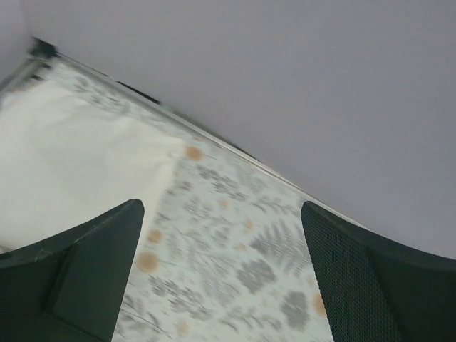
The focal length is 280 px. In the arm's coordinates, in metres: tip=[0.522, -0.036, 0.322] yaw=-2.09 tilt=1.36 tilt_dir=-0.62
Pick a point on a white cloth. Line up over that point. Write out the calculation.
White cloth: at (76, 159)
Going straight down, the gripper lands at: (131, 272)
Offset right in the image ≈ -0.102 m
Offset up in the image ≈ 0.149 m
Image right, in the arm's axes = (cos(yaw), sin(yaw)) = (cos(-2.09), sin(-2.09)) = (-0.496, -0.868)
Image up, in the arm's axes = (-sin(yaw), cos(yaw)) = (0.868, -0.496)
Move = offset right * image right + offset up * image up = -0.102 * (-0.496, -0.868) + 0.149 * (0.868, -0.496) = (0.180, 0.015) m
New position = tip + move = (0.522, -0.036) + (0.180, 0.015) = (0.702, -0.021) m
Distance to move = sqrt(0.180^2 + 0.015^2) = 0.181 m
Lined up before the move (within 0.02 m)? 0.181 >= 0.02, so no
